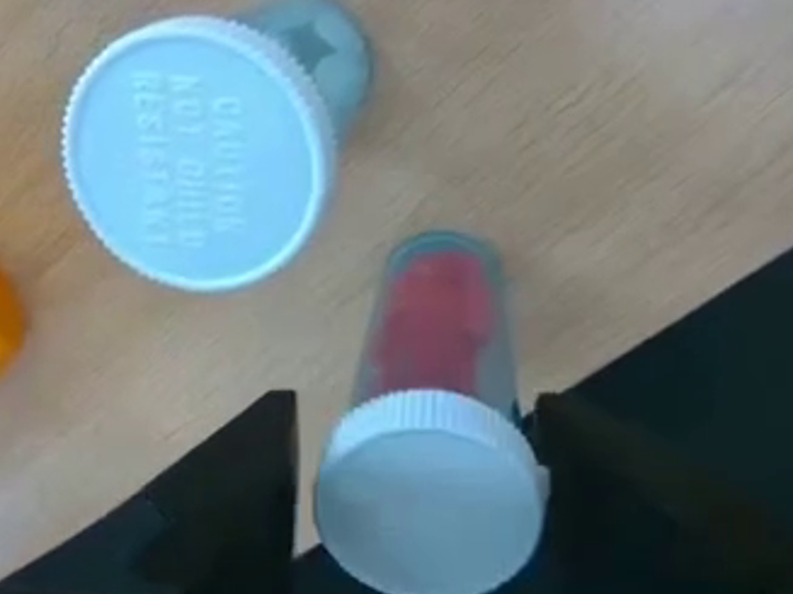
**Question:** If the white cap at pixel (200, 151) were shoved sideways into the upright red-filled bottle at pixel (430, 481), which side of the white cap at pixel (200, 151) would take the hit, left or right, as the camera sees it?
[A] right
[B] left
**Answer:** A

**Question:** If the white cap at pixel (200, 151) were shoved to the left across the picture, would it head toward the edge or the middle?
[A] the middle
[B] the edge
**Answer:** B

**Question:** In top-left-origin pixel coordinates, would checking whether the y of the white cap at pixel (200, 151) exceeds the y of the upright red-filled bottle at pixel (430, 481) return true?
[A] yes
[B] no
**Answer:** B

